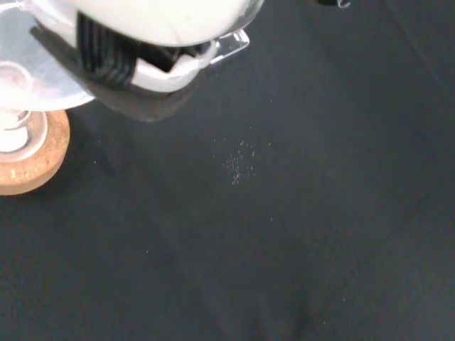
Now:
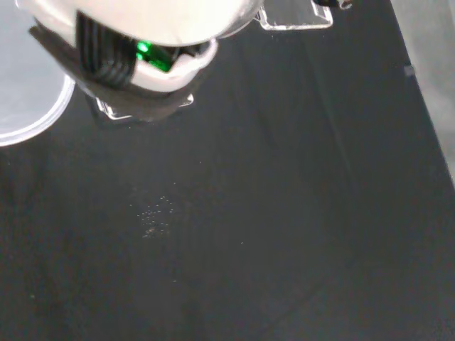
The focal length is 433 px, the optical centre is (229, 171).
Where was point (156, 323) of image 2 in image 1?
[263, 259]
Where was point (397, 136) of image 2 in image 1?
out of view
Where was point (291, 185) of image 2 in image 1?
[371, 104]
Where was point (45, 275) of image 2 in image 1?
[153, 230]
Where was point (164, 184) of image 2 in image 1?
[240, 130]
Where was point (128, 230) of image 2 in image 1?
[216, 179]
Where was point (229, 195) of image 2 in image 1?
[307, 128]
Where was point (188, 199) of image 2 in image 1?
[266, 140]
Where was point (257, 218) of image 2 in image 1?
[341, 145]
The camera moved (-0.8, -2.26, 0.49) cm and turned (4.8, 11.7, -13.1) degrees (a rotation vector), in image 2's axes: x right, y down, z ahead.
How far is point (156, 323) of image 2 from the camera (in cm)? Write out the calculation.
Same point in image 1: (263, 259)
Lens distortion: small
With the camera's turn undone = (263, 259) rotated by (-4.8, -11.7, 13.1) degrees = (149, 294)
Parallax in y = 294 - 323 = -29 px
Pixels from centre = 294 - 171 = 123 px
Depth = (focal length · move down - pixels from centre · move ahead) / parallax = (433 · (-2.26) - 123 · 0.49) / (-29) = (-978.58 - 60.27) / (-29) = -1038.85 / (-29) = 35.8 cm
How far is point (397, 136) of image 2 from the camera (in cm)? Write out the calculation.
Same point in image 1: out of view, so can't triangulate
Estimated depth ≈ 70.5 cm
